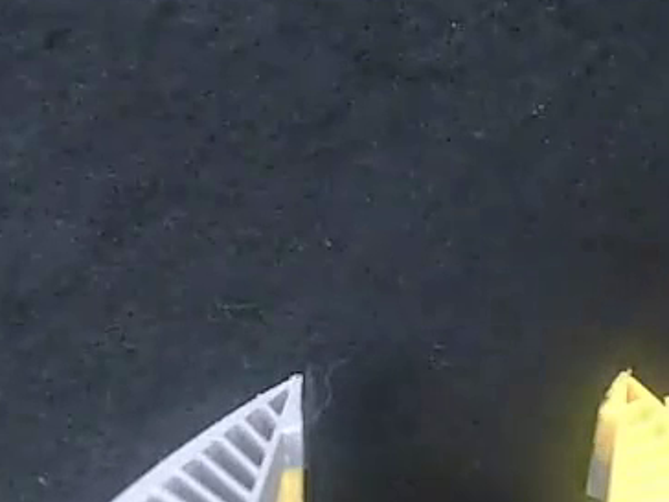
I want to know how far the bare table near 386,76 is from the camera.
about 15.7 centimetres
Not the pixel distance, the real one: how far is the bare table near 386,76 from pixel 631,315?
about 6.9 centimetres
Tell me how far it is between pixel 394,267 and pixel 63,276.
about 5.9 centimetres
Is the separation between pixel 394,267 and the camera under 9 centimetres? Return a boolean.
false
Any idea how far pixel 399,414 is from pixel 195,366?
about 3.9 centimetres
Tell me if pixel 195,366 is nearer to the camera than 20 centimetres. Return a boolean.
true
